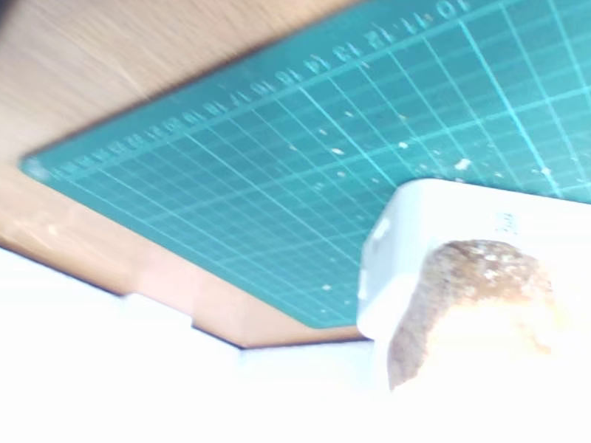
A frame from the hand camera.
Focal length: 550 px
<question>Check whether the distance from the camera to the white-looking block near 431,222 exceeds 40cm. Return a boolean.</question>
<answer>False</answer>
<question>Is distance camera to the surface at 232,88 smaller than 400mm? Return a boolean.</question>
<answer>True</answer>
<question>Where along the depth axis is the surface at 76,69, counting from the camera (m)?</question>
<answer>0.240m</answer>
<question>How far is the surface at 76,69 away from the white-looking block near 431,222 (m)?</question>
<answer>0.175m</answer>
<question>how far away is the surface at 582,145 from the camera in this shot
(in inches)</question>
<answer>9.3in</answer>
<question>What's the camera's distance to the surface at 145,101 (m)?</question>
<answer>0.253m</answer>
